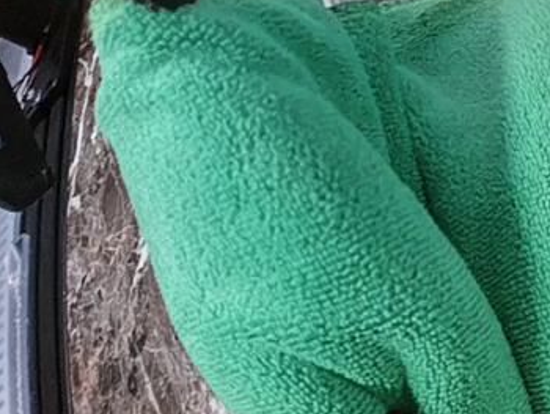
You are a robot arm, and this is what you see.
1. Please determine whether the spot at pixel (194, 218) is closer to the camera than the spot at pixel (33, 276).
Yes.
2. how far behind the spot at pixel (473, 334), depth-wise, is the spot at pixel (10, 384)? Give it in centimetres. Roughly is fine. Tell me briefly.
The spot at pixel (10, 384) sits 23 cm further back.
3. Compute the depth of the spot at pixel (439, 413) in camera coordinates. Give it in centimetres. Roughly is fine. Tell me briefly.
Roughly 8 cm.
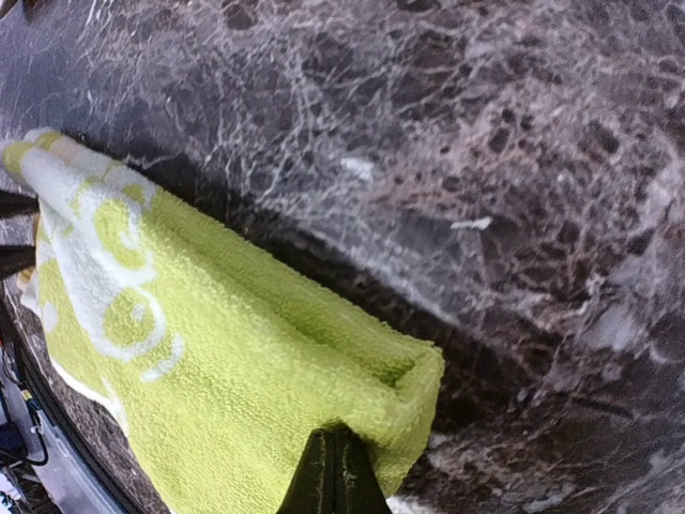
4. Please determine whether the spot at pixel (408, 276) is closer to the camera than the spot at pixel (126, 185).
Yes.
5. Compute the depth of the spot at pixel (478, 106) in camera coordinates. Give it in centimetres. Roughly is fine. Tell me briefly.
Roughly 7 cm.
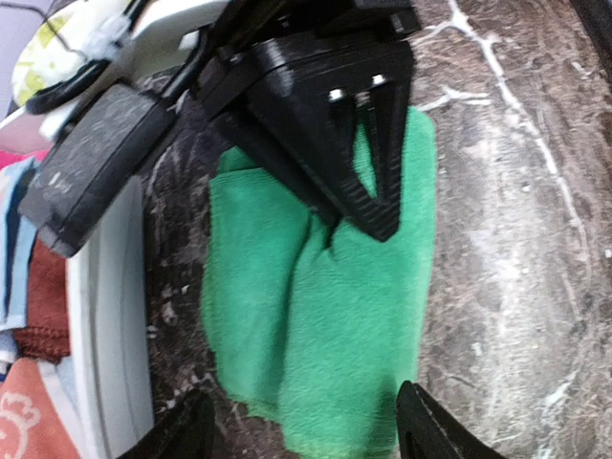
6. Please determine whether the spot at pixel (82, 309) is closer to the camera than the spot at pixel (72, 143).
No.
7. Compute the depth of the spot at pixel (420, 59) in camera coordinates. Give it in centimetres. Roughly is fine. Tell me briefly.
Roughly 19 cm.
